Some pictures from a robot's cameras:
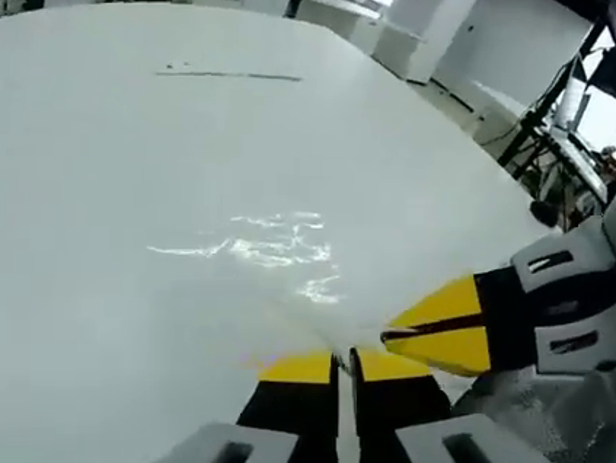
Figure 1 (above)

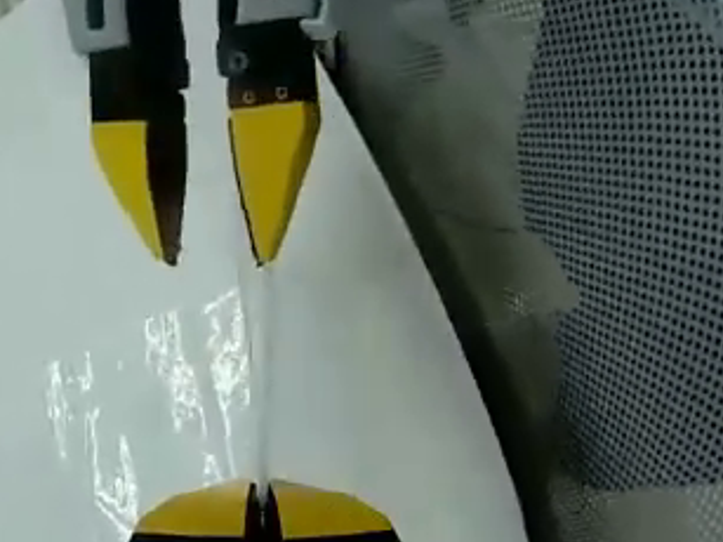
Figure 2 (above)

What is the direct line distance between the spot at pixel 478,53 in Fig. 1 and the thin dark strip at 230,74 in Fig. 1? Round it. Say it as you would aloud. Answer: Four hundred fifty-seven centimetres.
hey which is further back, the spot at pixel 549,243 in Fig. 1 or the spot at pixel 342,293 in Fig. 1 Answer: The spot at pixel 342,293 in Fig. 1.
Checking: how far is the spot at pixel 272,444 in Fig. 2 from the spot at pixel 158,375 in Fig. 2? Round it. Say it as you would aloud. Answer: Eight centimetres.
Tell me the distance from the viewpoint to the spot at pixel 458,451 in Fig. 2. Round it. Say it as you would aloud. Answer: Twenty-one centimetres.
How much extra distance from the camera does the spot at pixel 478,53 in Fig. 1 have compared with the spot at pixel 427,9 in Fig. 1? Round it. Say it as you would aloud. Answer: Forty-eight centimetres.
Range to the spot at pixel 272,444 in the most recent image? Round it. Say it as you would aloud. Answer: Twenty-three centimetres.
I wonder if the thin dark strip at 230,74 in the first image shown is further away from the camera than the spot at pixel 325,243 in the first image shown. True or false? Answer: True.
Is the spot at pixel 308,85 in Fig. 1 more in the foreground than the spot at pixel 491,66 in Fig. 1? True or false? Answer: True.
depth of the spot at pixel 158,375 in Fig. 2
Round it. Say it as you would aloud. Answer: Twenty-six centimetres.
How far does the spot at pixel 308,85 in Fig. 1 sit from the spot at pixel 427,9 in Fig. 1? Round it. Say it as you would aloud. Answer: Three hundred eighty centimetres.
